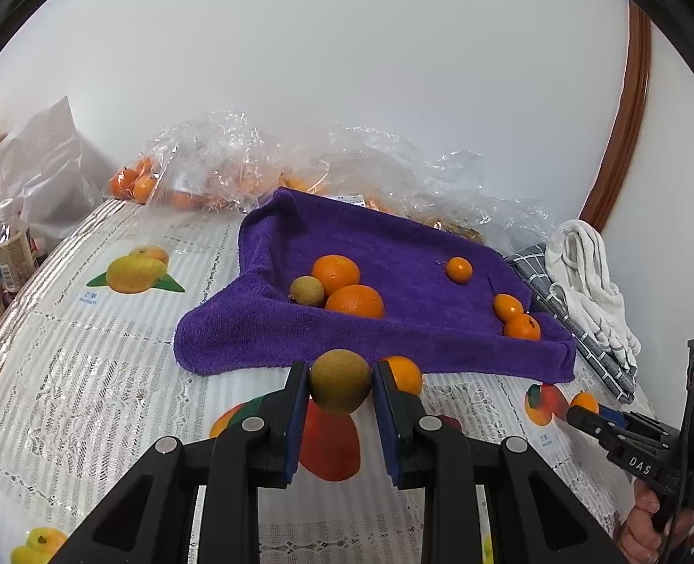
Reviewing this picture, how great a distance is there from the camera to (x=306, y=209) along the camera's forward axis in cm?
33.1

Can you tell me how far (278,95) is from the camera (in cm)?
35.7

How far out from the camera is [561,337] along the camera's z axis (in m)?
0.259

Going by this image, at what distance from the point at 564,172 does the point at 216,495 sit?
0.758m

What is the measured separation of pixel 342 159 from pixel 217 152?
0.540 ft

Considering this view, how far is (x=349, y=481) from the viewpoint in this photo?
126 millimetres

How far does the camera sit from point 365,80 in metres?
0.362

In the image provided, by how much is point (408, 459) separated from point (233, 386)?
12.0 cm

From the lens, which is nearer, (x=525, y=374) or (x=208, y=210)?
(x=525, y=374)

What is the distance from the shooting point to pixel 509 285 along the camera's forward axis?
355 millimetres

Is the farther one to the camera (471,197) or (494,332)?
(471,197)

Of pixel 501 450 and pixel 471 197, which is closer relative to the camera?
pixel 501 450

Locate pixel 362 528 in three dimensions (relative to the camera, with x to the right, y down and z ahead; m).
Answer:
(0.008, 0.121, 0.104)

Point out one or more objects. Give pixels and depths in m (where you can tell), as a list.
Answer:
- purple towel [391, 331]: 0.183 m
- loose orange [405, 374]: 0.165 m
- bottle [10, 250]
- brown-green kiwi [339, 379]: 0.107 m

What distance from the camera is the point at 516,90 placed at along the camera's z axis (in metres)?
0.382

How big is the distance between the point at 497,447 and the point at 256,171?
1.114ft

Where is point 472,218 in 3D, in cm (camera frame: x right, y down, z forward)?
(18.6, -9.5, 39.4)

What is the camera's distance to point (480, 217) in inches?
15.20
